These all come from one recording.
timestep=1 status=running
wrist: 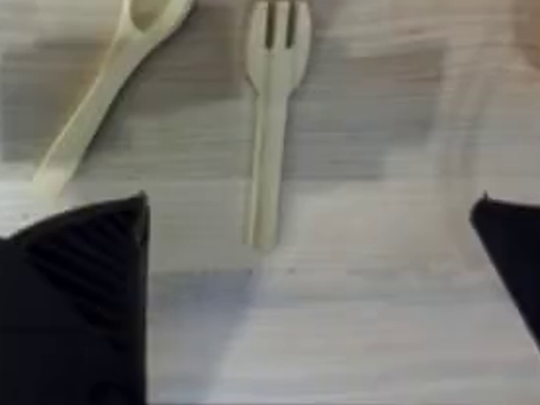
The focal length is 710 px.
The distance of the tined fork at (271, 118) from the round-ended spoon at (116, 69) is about 7.1 centimeters.
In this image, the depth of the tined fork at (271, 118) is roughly 30.7 centimeters.
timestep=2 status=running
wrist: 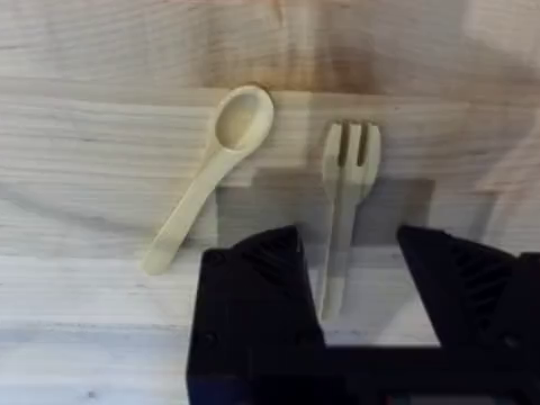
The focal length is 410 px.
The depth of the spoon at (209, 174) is 18.8 centimeters.
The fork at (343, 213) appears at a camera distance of 20.5 centimeters.
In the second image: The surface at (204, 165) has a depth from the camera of 18.6 centimeters.
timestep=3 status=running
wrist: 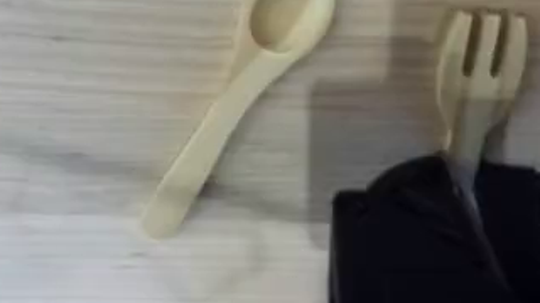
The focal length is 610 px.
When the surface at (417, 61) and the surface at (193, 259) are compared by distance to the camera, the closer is the surface at (417, 61).
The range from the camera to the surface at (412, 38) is 18.4 centimeters.
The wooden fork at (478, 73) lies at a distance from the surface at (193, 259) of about 12.2 centimeters.
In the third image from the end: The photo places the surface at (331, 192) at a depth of 33.2 centimeters.
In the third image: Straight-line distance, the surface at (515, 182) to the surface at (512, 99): 3.2 centimeters.
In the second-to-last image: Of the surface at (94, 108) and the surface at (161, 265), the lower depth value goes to the surface at (94, 108).
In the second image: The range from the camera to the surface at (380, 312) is 23.6 centimeters.
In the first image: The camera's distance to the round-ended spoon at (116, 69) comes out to 27.6 centimeters.
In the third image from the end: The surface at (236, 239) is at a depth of 32.9 centimeters.
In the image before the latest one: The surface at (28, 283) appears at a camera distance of 21.7 centimeters.
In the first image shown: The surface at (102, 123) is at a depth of 28.8 centimeters.
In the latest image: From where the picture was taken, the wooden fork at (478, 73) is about 19.6 centimeters away.
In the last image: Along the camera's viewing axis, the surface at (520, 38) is 18.4 centimeters out.
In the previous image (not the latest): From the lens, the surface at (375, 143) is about 18.8 centimeters away.
